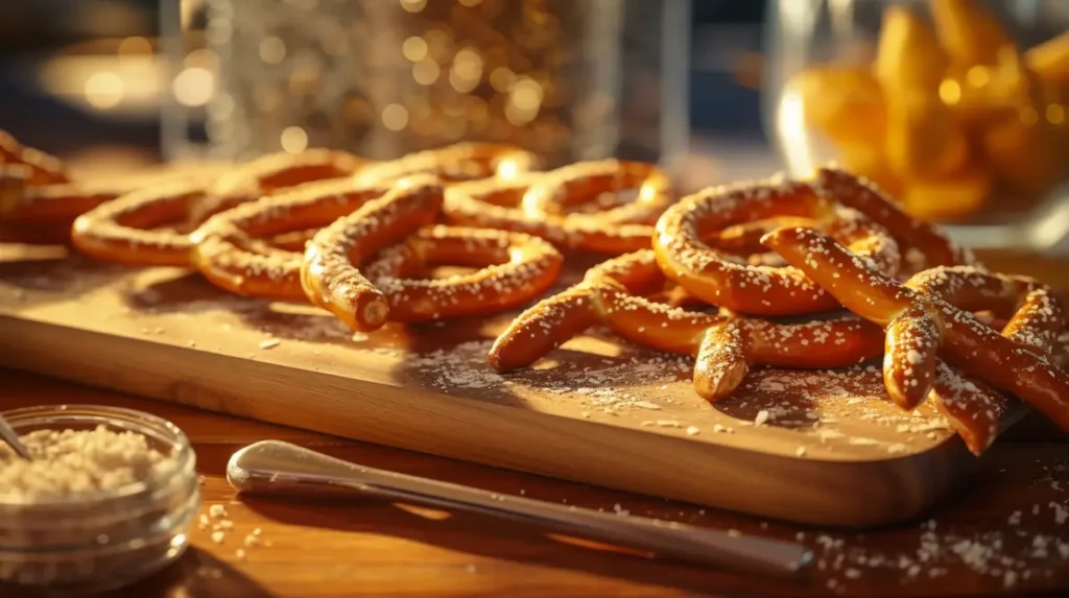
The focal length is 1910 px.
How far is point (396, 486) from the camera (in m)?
0.456
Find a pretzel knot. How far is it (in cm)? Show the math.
Location: (679, 330)
Opposite edges: (522, 314), (881, 350)
Span in the image = sqrt((881 - 522)**2 + (350 - 314)**2) = 361 px
Real span ~ 9.6 cm
Distance = focal length * real span / span in the image = 1910 * 9.6 / 361 = 50.8 cm
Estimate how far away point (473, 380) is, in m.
0.503
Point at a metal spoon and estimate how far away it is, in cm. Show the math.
Location: (555, 517)
Opposite edges: (231, 457), (808, 559)
Span in the image = sqrt((808 - 231)**2 + (559 - 457)**2) = 586 px
Real span ~ 13.8 cm
Distance = focal length * real span / span in the image = 1910 * 13.8 / 586 = 45.0 cm
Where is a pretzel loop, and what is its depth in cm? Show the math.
Location: (745, 277)
Opposite edges: (654, 246), (897, 246)
Span in the image = 897 - 654 = 243 px
Real span ~ 7.0 cm
Distance = focal length * real span / span in the image = 1910 * 7.0 / 243 = 55.0 cm
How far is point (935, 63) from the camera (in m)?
0.658
